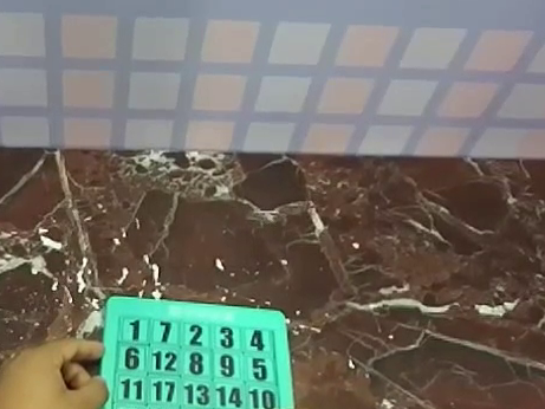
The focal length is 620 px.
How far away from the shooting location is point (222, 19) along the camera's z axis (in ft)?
2.258

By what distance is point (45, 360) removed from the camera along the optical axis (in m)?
0.482

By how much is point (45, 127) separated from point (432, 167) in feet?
1.668

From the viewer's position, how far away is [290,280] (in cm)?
70.5

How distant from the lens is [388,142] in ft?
2.886

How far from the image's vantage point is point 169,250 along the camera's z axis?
0.690 m

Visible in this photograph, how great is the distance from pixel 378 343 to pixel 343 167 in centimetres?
25.6

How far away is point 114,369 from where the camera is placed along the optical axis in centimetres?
56.6

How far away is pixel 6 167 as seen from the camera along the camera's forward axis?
715 millimetres

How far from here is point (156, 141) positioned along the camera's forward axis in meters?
0.793

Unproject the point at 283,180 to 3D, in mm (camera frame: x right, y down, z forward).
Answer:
(12, -30, 809)

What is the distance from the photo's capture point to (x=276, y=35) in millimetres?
721

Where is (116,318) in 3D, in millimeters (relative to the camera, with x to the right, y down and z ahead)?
(-155, 114, 606)

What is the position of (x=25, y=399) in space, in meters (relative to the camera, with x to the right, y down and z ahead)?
(-0.193, 0.154, 0.454)
